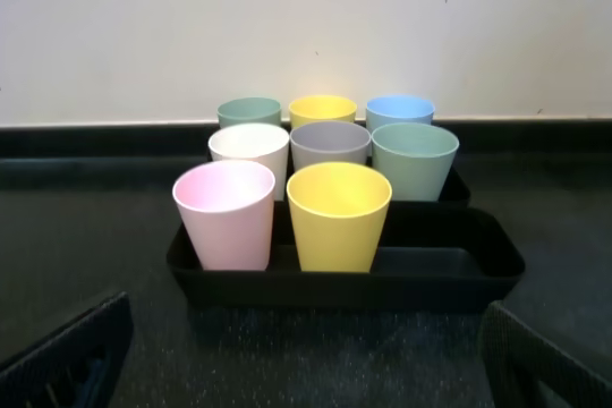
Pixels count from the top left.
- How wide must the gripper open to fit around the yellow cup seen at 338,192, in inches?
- That'd be about 2.5 inches.
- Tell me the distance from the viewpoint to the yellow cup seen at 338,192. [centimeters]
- 30.1 centimeters from the camera.
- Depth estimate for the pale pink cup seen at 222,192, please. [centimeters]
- 29.9 centimeters.
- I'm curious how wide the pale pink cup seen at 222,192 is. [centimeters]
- It measures about 6.6 centimeters.
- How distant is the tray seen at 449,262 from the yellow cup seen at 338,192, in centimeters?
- I get 11.7 centimeters.
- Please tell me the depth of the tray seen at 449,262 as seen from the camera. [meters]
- It's about 0.318 meters away.
